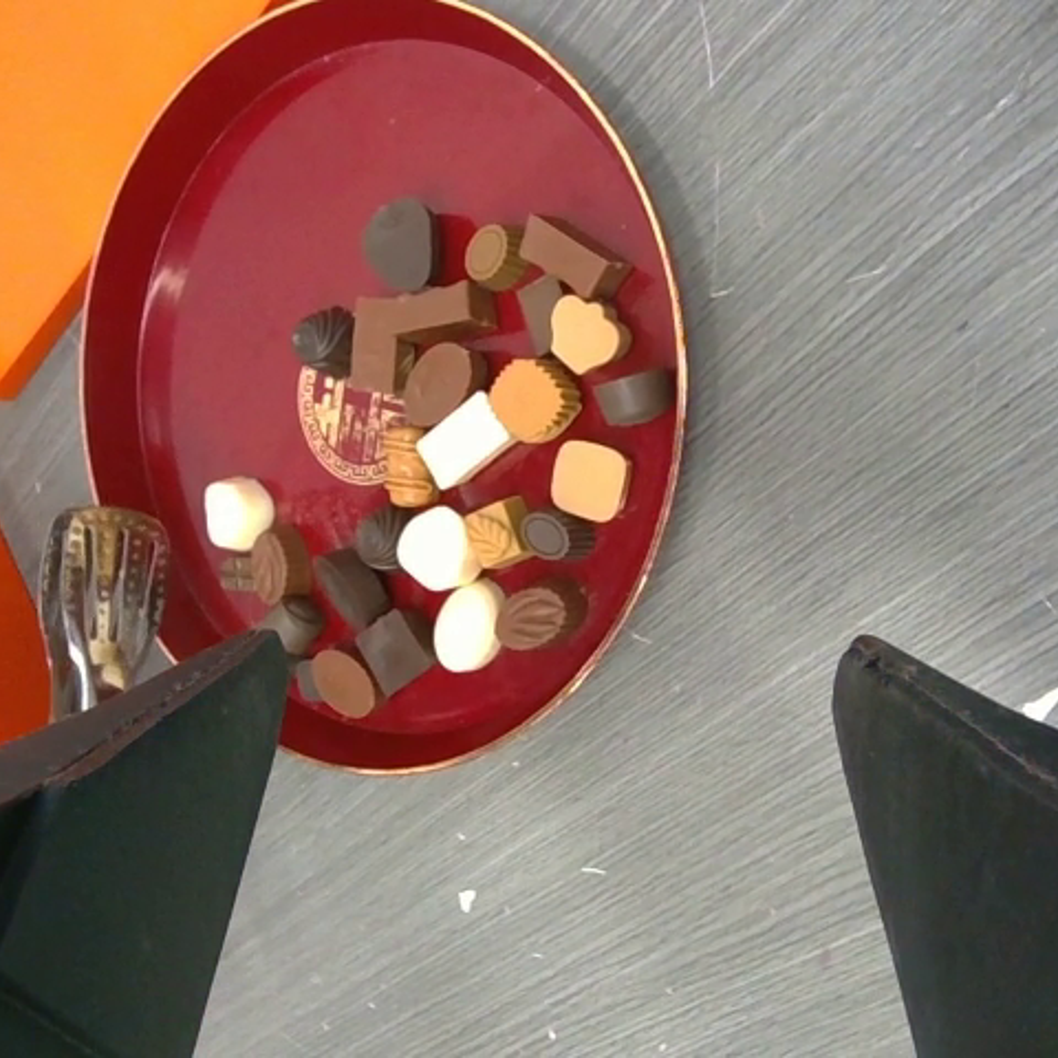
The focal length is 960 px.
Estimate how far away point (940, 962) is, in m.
0.108
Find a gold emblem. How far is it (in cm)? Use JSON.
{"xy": [344, 417], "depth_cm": 39.9}
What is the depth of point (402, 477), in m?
0.370
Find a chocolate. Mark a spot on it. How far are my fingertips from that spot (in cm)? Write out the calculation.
Where the fingertips would meet: pixel (550, 656), depth ≈ 14.9 cm
Chocolate: pixel (351, 585), depth ≈ 38.4 cm
Ahead = object depth - fingertip depth = 38.4 - 14.9 = 23.5 cm
Right of the fingertips ≈ -8.5 cm
Down from the fingertips ≈ 0.0 cm
Distance = sqrt(ahead^2 + right^2 + down^2) = sqrt(23.5^2 + (-8.5)^2 + 0.0^2) = 25.0 cm
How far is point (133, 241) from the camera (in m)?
0.432
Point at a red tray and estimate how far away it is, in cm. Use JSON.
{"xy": [371, 100], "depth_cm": 37.8}
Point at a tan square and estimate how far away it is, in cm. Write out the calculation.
Location: (591, 474)
Opposite edges: (583, 517), (597, 443)
Apparent size = sqrt((597 - 583)^2 + (517 - 443)^2) = 75 px
Actual size ≈ 2.6 cm
Depth = focal length * actual size / apparent size = 960 * 2.6 / 75 = 33.3 cm
